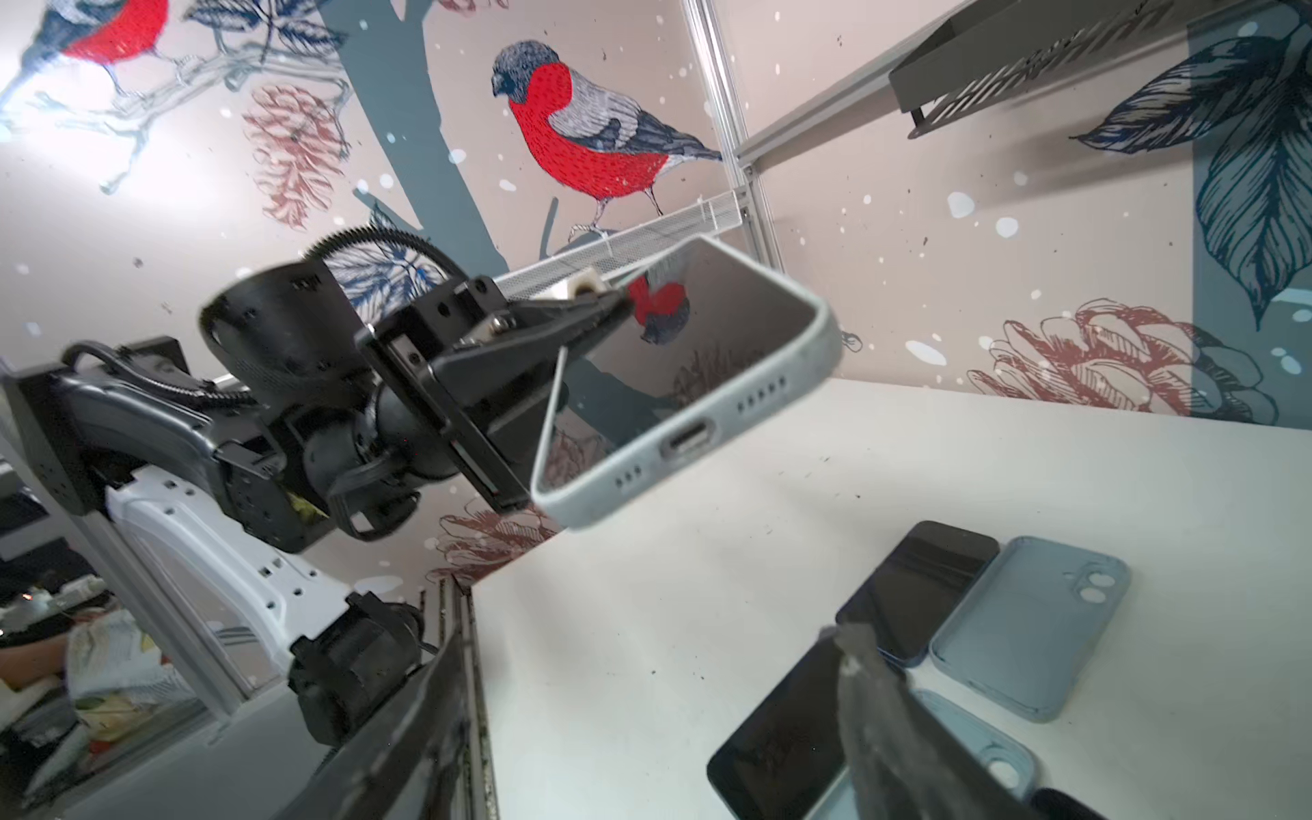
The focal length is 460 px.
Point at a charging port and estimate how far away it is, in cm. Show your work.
Location: (689, 439)
Endpoints: (664, 454), (711, 427)
Size in pixels = sqrt((711 - 664)**2 + (454 - 427)**2) = 54 px
Actual size ~ 1.0 cm
Distance = focal length * actual size / size in pixels = 460 * 1.0 / 54 = 8.5 cm
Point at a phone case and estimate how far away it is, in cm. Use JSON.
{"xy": [1013, 644], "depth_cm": 32.6}
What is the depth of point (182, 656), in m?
0.589
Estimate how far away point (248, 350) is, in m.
0.223
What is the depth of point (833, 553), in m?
0.468
